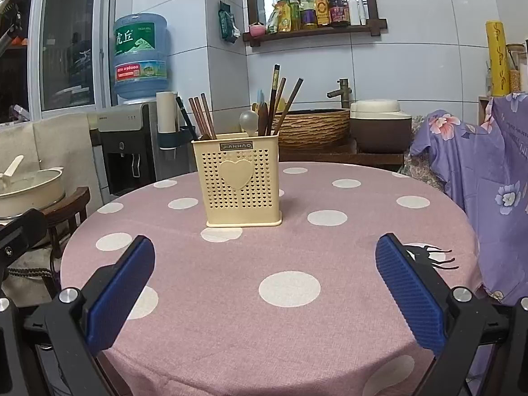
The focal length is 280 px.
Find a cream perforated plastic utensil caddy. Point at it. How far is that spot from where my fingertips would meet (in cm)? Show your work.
Where the fingertips would meet: pixel (267, 234), depth ≈ 12.9 cm
Cream perforated plastic utensil caddy: pixel (237, 168), depth ≈ 44.4 cm
Forward = object depth − fingertip depth = 44.4 − 12.9 = 31.5 cm
Right of the fingertips ≈ -4.5 cm
Down from the fingertips ≈ -1.9 cm
Straight-line distance = √(forward² + right² + down²) = √(31.5² + (-4.5)² + (-1.9)²) = 31.9 cm
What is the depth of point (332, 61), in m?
1.347
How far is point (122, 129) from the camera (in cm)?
105.3
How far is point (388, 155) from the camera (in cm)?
91.0
